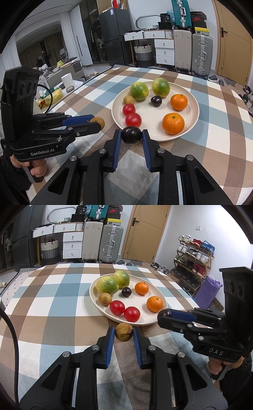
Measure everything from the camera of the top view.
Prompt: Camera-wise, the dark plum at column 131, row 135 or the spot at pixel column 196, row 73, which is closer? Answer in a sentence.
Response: In the depth comparison of the dark plum at column 131, row 135 and the spot at pixel column 196, row 73, the closer one is the dark plum at column 131, row 135.

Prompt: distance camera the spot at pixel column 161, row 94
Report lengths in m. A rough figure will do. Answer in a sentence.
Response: The distance from the camera to the spot at pixel column 161, row 94 is 0.24 m.

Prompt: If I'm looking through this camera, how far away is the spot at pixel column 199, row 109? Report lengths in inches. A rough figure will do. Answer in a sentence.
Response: The z-distance from the camera to the spot at pixel column 199, row 109 is 8 in.

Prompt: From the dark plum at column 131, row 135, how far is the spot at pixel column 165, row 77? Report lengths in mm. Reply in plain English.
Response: Straight-line distance, the dark plum at column 131, row 135 to the spot at pixel column 165, row 77: 320 mm.

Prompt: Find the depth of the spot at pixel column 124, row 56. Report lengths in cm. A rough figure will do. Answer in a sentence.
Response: The spot at pixel column 124, row 56 appears at a camera distance of 203 cm.

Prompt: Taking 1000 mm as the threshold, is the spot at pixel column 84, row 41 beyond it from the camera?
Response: Yes

